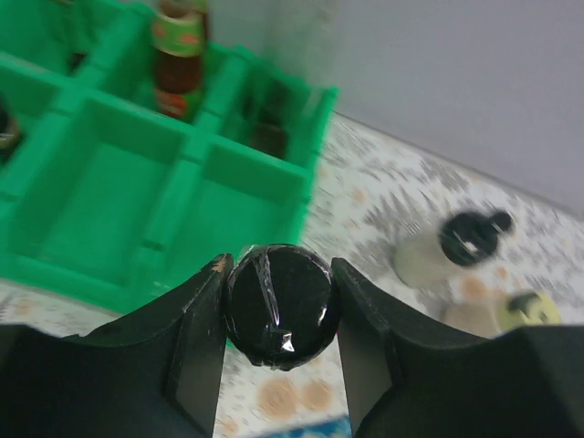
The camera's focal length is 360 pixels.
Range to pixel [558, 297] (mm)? 492 millimetres
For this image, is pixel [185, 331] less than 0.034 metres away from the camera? No
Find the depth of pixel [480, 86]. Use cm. 44.0 centimetres
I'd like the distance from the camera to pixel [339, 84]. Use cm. 48.8 centimetres
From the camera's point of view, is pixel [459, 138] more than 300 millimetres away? Yes
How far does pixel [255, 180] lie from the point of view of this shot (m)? 0.386 metres
